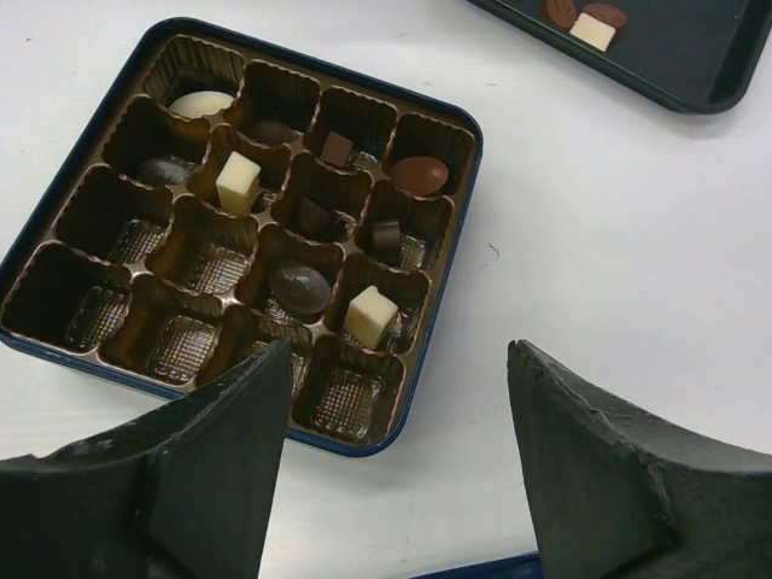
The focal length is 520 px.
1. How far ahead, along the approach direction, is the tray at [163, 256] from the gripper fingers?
roughly 8.8 cm
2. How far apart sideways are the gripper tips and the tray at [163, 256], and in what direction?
left by 11.3 cm
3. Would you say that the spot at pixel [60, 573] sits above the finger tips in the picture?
no
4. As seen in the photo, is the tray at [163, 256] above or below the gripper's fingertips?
above
